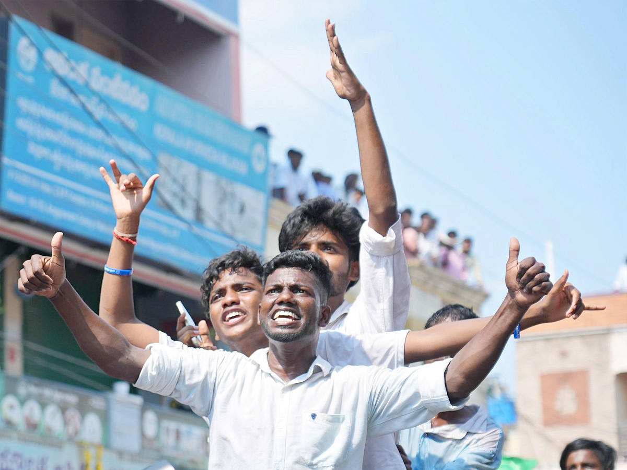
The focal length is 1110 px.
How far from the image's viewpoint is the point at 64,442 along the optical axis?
11.4m

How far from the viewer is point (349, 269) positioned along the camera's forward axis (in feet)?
13.9

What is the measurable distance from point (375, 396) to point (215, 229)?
11374 millimetres

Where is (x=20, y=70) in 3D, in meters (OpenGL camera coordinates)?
(-3.20, 1.80, -12.07)

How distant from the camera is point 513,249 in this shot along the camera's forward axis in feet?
10.4

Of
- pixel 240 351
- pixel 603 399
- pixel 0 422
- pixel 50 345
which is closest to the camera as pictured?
pixel 240 351

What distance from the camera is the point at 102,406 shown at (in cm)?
1205

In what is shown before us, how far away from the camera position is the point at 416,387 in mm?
3332

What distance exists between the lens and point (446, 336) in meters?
3.63

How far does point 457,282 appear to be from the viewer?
781 inches

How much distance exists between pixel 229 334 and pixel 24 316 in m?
9.96

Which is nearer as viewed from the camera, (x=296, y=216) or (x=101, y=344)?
(x=101, y=344)

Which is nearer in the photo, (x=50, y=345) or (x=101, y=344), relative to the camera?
(x=101, y=344)

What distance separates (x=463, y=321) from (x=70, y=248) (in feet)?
33.6

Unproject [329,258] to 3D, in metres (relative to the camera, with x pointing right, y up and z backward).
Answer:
(0.06, -0.09, -4.17)

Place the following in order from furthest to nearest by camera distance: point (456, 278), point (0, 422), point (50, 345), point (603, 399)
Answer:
point (603, 399), point (456, 278), point (50, 345), point (0, 422)

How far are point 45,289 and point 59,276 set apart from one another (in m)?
0.06

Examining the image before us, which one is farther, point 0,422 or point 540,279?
point 0,422

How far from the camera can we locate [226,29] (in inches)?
652

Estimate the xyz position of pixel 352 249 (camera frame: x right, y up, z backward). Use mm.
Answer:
(151, -58, -4305)

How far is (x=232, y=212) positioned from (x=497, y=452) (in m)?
11.0

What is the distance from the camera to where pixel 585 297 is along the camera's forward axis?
23.3m

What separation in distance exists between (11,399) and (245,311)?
7.38 metres
